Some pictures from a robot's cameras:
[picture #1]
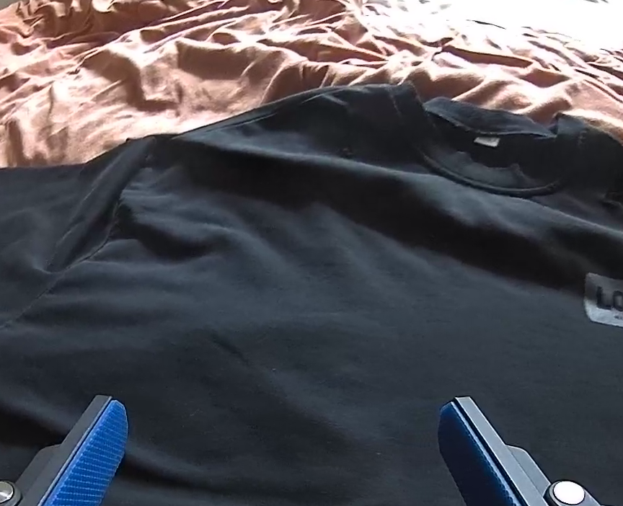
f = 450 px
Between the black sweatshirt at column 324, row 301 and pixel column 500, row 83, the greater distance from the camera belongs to pixel column 500, row 83.
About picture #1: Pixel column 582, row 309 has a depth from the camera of 22.5cm.
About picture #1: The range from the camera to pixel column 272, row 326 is 22.9cm.
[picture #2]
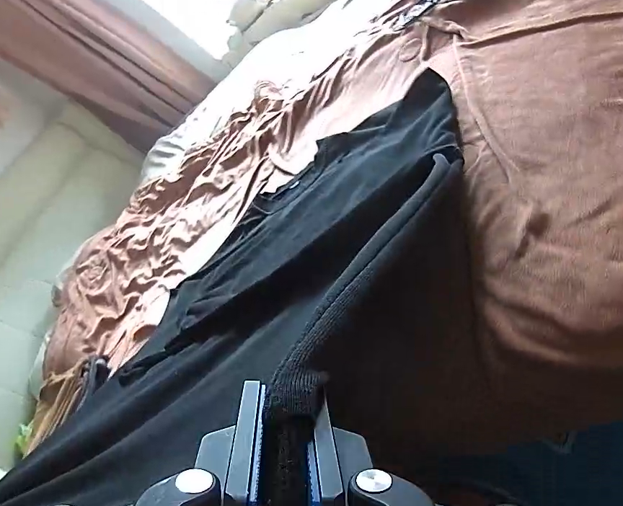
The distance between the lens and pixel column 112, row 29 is 153.4cm.
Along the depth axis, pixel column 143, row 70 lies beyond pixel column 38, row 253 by 22.5cm.
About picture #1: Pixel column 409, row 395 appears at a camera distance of 20.2cm.
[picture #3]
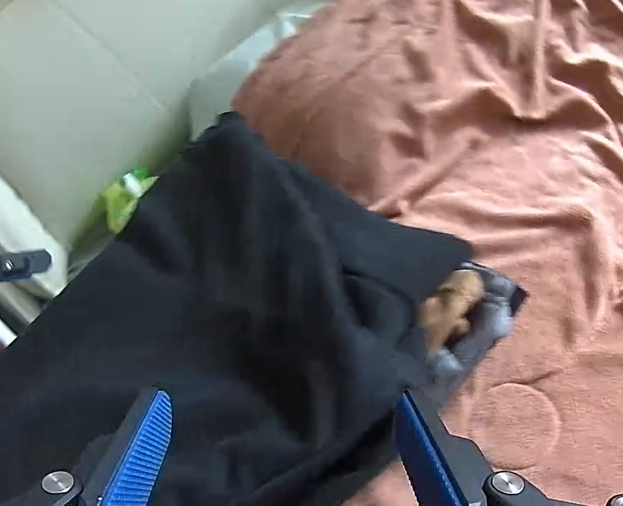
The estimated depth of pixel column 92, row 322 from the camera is 27.8cm.
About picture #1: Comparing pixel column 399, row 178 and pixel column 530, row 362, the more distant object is pixel column 399, row 178.
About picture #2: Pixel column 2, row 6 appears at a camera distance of 136.8cm.
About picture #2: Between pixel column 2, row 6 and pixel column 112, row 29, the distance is 52.9cm.
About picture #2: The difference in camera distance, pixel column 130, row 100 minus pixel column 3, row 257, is 39.9cm.
